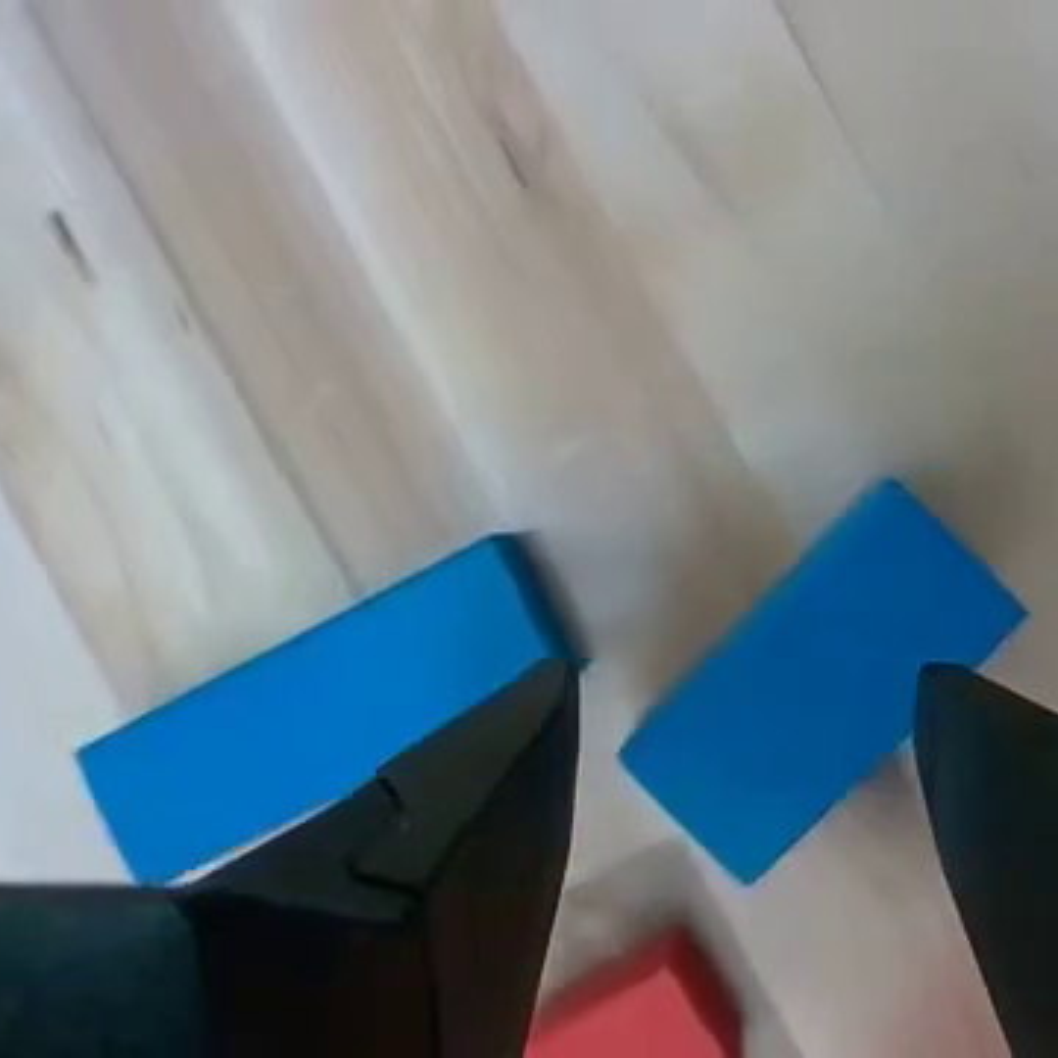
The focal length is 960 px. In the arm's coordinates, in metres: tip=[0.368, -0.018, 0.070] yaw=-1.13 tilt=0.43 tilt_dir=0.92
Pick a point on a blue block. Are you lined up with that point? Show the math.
Blue block: pixel (780, 724)
Going straight down, the gripper lands at: (780, 673)
Error right in the picture: about 0.000 m
Error up in the picture: about -0.008 m
Picture right, in the arm's axes = (cos(yaw), sin(yaw)) = (cos(-1.13), sin(-1.13)) = (0.427, -0.904)
Picture up, in the arm's axes = (-sin(yaw), cos(yaw)) = (0.904, 0.427)
Move = error right * picture right + error up * picture up = 0.000 * (0.427, -0.904) + (-0.008) * (0.904, 0.427) = (-0.007, -0.003) m
Target = tip + move = (0.368, -0.018) + (-0.007, -0.003) = (0.361, -0.021) m
Length of the move = sqrt((-0.007)^2 + (-0.003)^2) = 0.008 m
Lined up (within 0.02 m)? 0.008 < 0.02, so yes
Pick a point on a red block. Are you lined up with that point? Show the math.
Red block: pixel (648, 1012)
Going straight down, the gripper lands at: (780, 673)
Error right in the picture: about -0.024 m
Error up in the picture: about -0.060 m
Picture right, in the arm's axes = (cos(yaw), sin(yaw)) = (cos(-1.13), sin(-1.13)) = (0.427, -0.904)
Picture up, in the arm's axes = (-sin(yaw), cos(yaw)) = (0.904, 0.427)
Move = error right * picture right + error up * picture up = -0.024 * (0.427, -0.904) + (-0.060) * (0.904, 0.427) = (-0.064, -0.004) m
Target = tip + move = (0.368, -0.018) + (-0.064, -0.004) = (0.304, -0.022) m
Length of the move = sqrt((-0.064)^2 + (-0.004)^2) = 0.064 m
Lined up (within 0.02 m)? 0.064 >= 0.02, so no
